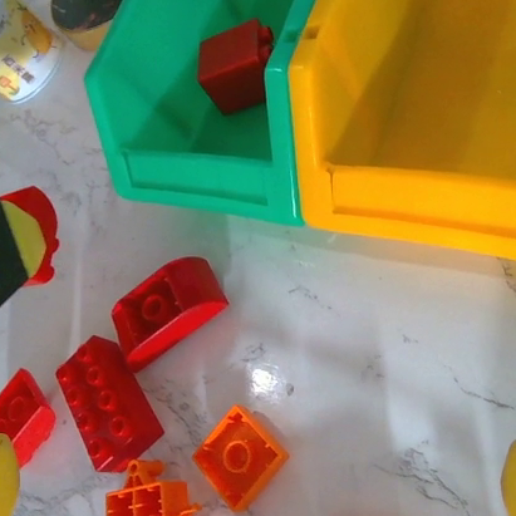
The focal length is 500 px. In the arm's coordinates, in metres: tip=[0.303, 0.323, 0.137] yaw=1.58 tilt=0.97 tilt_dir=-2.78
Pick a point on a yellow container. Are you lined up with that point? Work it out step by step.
Yellow container: at (476, 104)
Going straight down, the gripper lands at: (400, 488)
Offset right in the image ≈ 0.057 m
Offset up in the image ≈ 0.162 m
Image right, in the arm's axes = (cos(yaw), sin(yaw)) = (cos(1.58), sin(1.58)) = (-0.009, 1.000)
Image up, in the arm's axes = (-sin(yaw), cos(yaw)) = (-1.000, -0.009)
Move = offset right × image right + offset up × image up = 0.057 × (-0.009, 1.000) + 0.162 × (-1.000, -0.009) = (-0.163, 0.056) m
New position = tip + move = (0.303, 0.323) + (-0.163, 0.056) = (0.140, 0.379) m
Distance to move = √((-0.163)² + 0.056²) = 0.172 m
Lined up (within 0.02 m)? 0.172 ≥ 0.02, so no
